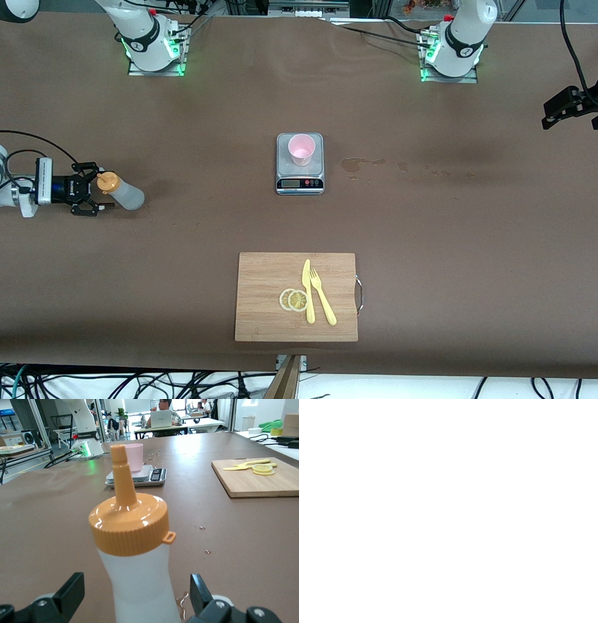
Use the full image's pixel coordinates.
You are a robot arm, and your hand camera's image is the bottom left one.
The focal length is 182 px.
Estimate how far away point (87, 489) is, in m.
0.63
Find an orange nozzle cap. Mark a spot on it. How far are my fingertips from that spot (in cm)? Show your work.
Where the fingertips would meet: at (138, 577), depth ~ 16.4 cm
Orange nozzle cap: at (130, 521), depth ~ 10.3 cm
Forward = object depth - fingertip depth = 10.3 - 16.4 = -6.1 cm
Right of the fingertips ~ -0.1 cm
Down from the fingertips ~ -5.4 cm
Total distance = sqrt(forward**2 + right**2 + down**2) = sqrt((-6.1)**2 + (-0.1)**2 + (-5.4)**2) = 8.1 cm
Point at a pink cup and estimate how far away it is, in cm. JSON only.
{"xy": [134, 456], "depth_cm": 58.9}
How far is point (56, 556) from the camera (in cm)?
32.9
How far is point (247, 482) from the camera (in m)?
0.50
